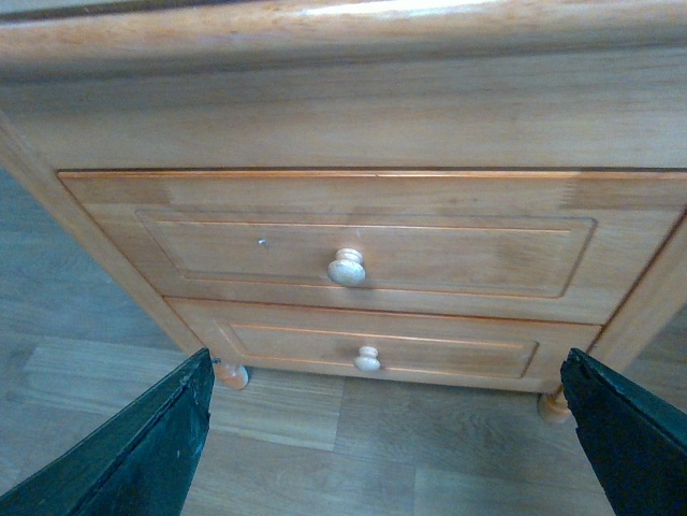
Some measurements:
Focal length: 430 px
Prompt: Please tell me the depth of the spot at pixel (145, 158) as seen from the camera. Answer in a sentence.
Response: The spot at pixel (145, 158) sits about 247mm away.

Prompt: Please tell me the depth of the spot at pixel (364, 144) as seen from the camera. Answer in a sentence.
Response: The spot at pixel (364, 144) sits about 214mm away.

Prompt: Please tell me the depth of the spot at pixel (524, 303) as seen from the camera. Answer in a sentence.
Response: The spot at pixel (524, 303) sits about 303mm away.

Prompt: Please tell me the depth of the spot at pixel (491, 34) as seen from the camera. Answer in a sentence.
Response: The spot at pixel (491, 34) sits about 154mm away.

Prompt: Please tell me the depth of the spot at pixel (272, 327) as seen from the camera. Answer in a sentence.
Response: The spot at pixel (272, 327) sits about 406mm away.

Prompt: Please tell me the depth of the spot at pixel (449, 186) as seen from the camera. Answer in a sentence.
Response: The spot at pixel (449, 186) sits about 227mm away.

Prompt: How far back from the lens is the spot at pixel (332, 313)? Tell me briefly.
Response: Approximately 360mm.

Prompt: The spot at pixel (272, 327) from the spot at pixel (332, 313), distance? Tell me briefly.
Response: Somewhere around 76mm.

